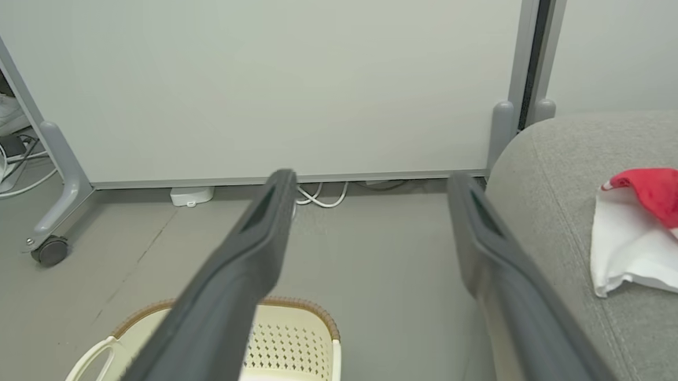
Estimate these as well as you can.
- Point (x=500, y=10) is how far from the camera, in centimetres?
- Roughly 60.9 centimetres
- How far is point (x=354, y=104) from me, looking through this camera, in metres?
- Roughly 0.747 metres
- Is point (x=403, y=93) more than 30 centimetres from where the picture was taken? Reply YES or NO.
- YES
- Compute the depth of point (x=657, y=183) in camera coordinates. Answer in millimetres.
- Roughly 270 millimetres
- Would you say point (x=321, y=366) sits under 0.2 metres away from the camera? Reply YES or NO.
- NO
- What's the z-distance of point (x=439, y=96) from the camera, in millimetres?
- Roughly 718 millimetres
